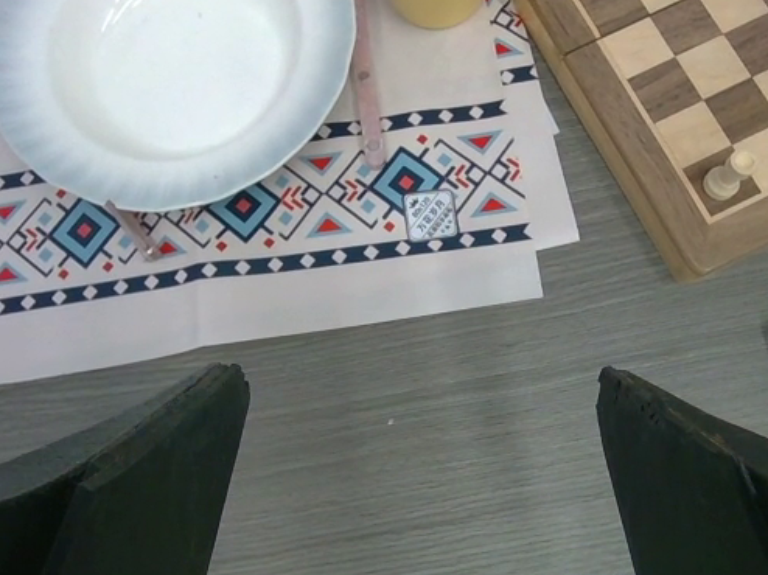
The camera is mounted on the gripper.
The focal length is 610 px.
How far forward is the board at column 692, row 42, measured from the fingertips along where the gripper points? 9.6 in
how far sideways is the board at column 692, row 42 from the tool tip 5.9 in to the right
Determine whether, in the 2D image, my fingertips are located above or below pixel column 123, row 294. below
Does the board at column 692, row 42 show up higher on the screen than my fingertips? yes
